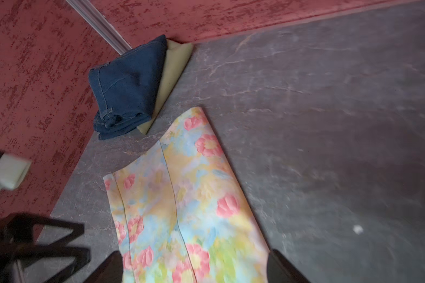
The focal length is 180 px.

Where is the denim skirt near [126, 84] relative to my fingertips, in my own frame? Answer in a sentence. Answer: Relative to the jaws and in their own frame, the denim skirt near [126, 84] is 15.7 centimetres to the left, 4.3 centimetres up and 39.1 centimetres forward.
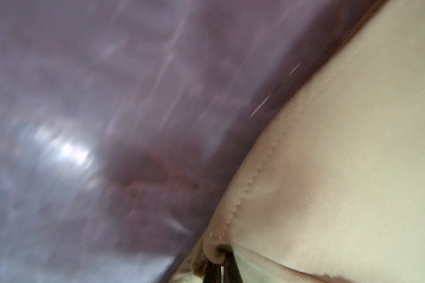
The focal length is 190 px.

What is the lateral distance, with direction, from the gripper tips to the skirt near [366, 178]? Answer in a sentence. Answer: The side offset from the fingertips to the skirt near [366, 178] works out to 6.6 centimetres to the right.
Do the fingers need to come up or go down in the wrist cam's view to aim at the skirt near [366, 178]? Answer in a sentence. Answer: To face the skirt near [366, 178] head-on, the arm should shift in its camera frame up.
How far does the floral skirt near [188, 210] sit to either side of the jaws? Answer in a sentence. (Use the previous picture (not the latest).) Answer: The horizontal offset in the image from the tool tip to the floral skirt near [188, 210] is 0.7 centimetres to the left.
